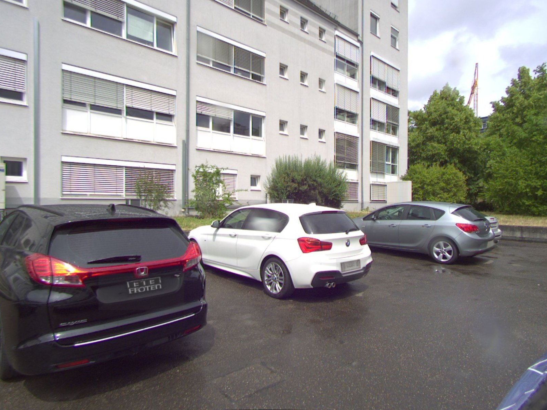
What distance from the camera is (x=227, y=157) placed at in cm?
1622

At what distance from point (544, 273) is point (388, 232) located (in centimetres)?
338

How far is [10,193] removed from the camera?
10538 mm

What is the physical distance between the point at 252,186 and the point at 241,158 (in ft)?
5.30

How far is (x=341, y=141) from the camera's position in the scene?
22548 millimetres

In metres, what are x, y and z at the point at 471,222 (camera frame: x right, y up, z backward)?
(4.67, -0.40, -8.14)

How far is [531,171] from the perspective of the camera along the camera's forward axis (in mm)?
18538

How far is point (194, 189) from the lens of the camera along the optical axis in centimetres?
1243

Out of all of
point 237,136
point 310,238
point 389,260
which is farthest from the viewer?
point 237,136

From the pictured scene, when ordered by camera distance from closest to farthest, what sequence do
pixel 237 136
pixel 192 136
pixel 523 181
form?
pixel 192 136 → pixel 237 136 → pixel 523 181

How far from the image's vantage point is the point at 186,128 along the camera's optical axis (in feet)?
47.9

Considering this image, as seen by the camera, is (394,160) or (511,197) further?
(394,160)

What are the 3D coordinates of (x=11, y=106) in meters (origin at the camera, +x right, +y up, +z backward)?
(-8.27, 2.99, -10.50)

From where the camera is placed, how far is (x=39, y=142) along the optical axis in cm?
1103

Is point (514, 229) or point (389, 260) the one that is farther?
point (514, 229)

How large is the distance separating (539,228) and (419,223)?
18.6 ft

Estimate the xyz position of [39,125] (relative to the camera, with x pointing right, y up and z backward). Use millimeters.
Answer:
(-7741, 2538, -11022)

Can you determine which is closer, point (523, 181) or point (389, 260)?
point (389, 260)

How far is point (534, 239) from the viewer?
37.6ft

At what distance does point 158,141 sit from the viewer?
14043mm

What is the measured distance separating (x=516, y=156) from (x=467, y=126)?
1743 cm

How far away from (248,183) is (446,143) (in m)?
25.8

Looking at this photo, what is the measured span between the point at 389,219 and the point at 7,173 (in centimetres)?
1181
